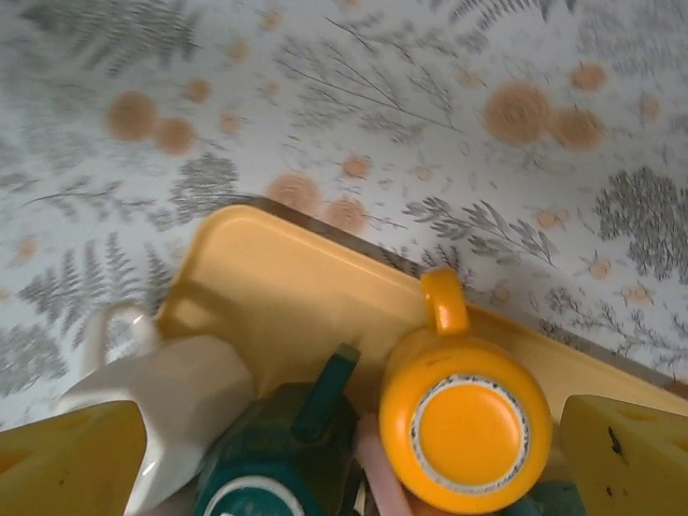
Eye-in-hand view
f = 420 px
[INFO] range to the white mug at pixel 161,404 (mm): 198
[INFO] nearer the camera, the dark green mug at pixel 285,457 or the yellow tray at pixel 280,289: dark green mug
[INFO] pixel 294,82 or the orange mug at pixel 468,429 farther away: pixel 294,82
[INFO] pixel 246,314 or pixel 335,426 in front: pixel 335,426
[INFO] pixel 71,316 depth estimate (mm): 315
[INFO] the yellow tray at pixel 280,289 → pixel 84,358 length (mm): 123
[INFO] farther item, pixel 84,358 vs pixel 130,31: pixel 130,31
